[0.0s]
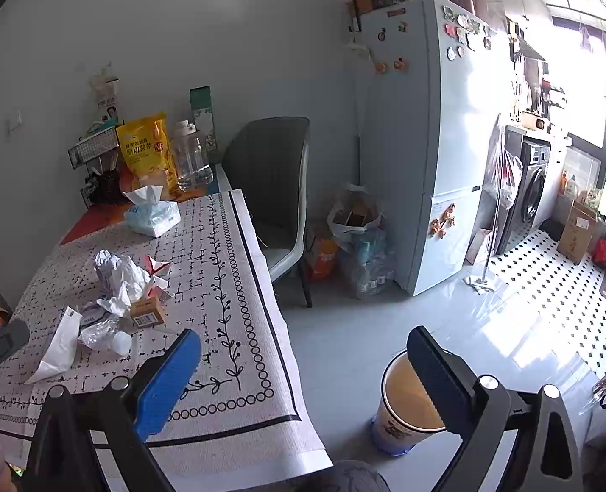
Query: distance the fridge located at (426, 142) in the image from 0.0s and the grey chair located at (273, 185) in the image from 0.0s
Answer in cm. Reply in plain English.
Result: Somewhere around 65.0 cm.
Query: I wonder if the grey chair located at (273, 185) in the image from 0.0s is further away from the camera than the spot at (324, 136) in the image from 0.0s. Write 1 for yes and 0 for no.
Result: 0
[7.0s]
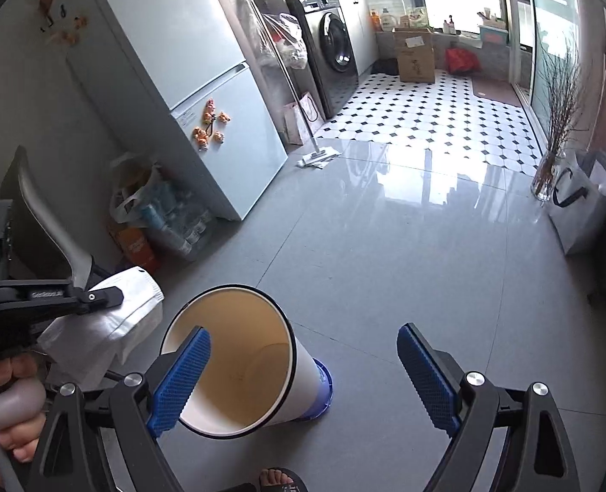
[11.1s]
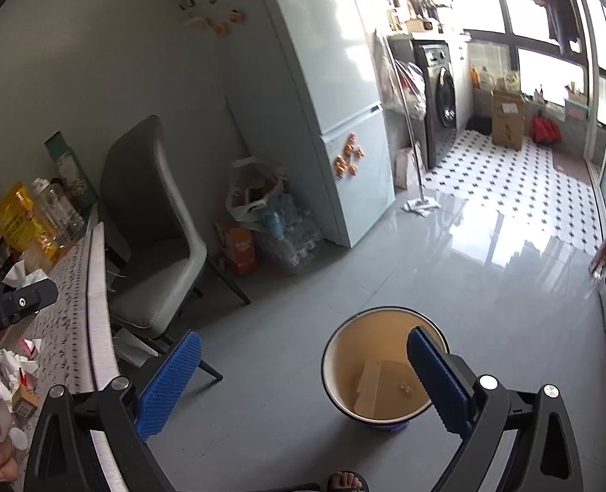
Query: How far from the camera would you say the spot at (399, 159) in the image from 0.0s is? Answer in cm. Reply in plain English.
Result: The depth is 107.6 cm.
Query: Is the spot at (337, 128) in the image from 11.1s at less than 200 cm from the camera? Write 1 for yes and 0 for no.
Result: 1
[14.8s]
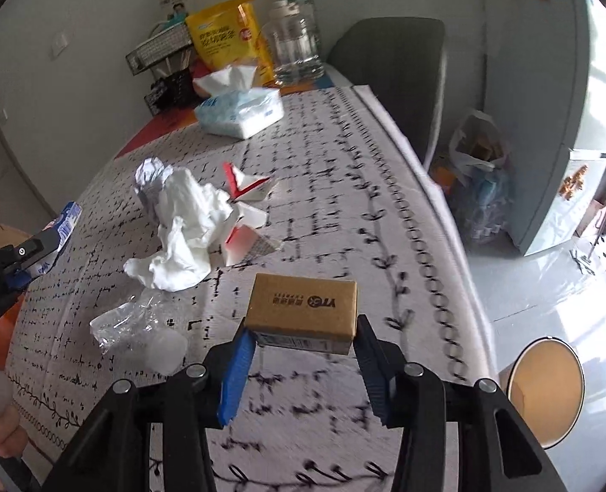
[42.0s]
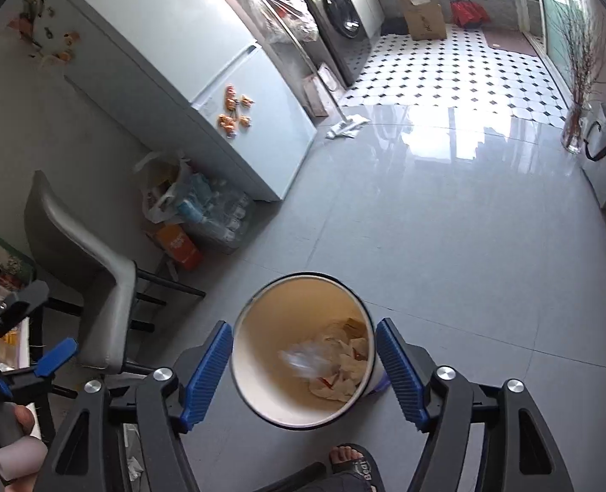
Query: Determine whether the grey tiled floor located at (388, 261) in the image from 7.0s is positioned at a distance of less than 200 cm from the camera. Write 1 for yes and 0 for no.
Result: 1
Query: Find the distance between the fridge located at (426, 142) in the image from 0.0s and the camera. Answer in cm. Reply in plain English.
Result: Estimated at 89.9 cm.
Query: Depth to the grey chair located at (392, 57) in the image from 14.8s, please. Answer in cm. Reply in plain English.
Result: The depth is 64.7 cm.
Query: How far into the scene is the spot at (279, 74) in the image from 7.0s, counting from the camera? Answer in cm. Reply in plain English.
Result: 111.5 cm, roughly.
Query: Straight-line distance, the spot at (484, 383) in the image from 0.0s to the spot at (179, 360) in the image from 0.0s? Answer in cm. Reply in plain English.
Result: It comes to 11.0 cm.
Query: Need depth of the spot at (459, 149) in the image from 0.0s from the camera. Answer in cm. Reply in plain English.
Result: Somewhere near 91.1 cm.
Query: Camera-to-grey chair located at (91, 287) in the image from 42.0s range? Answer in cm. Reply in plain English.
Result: Somewhere near 80.7 cm.
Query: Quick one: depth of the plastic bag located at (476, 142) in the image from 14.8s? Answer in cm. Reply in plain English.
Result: Estimated at 85.6 cm.
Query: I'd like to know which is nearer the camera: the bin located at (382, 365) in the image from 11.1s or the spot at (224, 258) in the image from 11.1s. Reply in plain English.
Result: The bin located at (382, 365) in the image from 11.1s, it seems.
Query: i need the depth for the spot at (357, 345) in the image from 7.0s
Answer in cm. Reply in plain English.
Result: Looks like 68.6 cm.
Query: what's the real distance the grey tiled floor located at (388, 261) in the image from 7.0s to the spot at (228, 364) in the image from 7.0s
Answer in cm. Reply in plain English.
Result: About 57.8 cm.
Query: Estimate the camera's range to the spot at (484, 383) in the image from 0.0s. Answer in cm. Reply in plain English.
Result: Around 5.9 cm.
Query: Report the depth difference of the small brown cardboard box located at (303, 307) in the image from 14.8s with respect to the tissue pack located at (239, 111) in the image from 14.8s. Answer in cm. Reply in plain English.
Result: I'd say -23.6 cm.
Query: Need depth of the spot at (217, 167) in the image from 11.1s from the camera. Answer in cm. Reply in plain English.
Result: About 119.7 cm.
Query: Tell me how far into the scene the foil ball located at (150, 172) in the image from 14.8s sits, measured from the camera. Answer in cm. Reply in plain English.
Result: I'd say 25.0 cm.
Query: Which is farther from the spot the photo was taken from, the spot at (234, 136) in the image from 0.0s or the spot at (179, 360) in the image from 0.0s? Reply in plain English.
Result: The spot at (234, 136) in the image from 0.0s, it's more distant.
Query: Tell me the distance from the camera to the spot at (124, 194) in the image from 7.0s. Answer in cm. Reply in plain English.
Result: 90.8 cm or so.
